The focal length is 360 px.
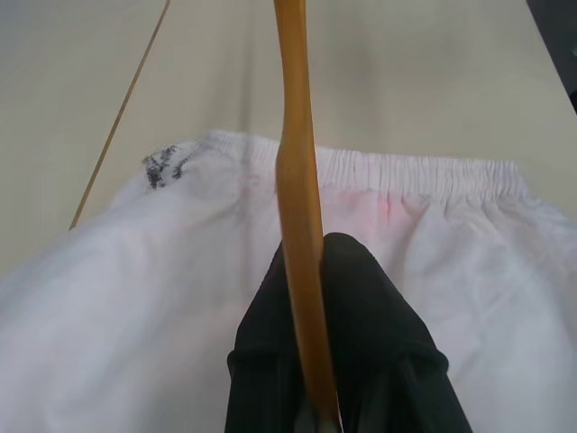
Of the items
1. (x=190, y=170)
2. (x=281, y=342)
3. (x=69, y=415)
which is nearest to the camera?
(x=281, y=342)

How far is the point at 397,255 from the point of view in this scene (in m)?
0.212

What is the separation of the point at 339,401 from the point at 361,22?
0.378 m

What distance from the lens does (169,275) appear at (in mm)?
196

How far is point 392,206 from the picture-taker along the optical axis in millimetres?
240

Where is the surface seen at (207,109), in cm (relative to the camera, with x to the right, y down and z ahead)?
(-6.7, -9.2, 29.6)

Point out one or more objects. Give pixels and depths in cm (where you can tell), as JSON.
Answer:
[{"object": "gathered waistband", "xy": [425, 171], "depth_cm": 25.6}, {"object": "wire hanger", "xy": [297, 181]}]

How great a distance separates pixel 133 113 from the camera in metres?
0.297

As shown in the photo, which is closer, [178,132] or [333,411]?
[333,411]

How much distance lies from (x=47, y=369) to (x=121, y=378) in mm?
37

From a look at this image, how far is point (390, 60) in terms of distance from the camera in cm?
32.3

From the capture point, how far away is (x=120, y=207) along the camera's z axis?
22.0cm

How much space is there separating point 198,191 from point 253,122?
95mm

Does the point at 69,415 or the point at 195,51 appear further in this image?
the point at 195,51

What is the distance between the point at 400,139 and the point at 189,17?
25.7 cm

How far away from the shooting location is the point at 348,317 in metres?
0.062

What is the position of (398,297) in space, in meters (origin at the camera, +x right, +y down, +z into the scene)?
(0.021, 0.015, 0.066)

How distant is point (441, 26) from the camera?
13.75 inches
